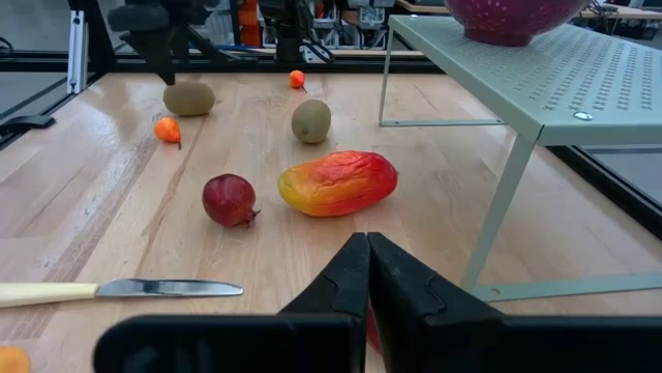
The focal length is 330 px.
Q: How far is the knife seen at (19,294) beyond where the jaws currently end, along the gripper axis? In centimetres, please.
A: 10.5 cm
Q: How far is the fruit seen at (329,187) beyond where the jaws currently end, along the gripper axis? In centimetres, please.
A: 20.1 cm
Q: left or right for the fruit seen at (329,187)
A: Left
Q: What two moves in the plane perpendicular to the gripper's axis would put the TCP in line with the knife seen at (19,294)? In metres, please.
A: 0.244 m left, 0.105 m down
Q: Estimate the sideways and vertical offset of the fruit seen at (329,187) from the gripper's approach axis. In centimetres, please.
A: 1.5 cm left, 5.6 cm down
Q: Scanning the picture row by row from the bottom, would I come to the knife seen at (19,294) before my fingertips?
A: Yes
